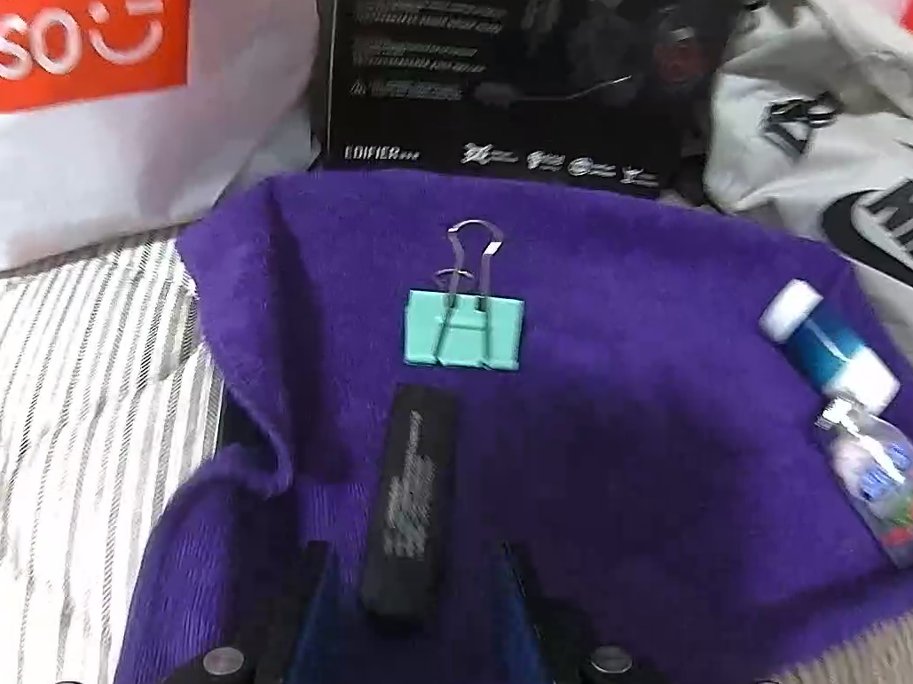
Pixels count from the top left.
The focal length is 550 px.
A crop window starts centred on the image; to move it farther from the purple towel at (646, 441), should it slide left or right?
Left
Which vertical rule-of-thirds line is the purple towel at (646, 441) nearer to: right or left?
Right
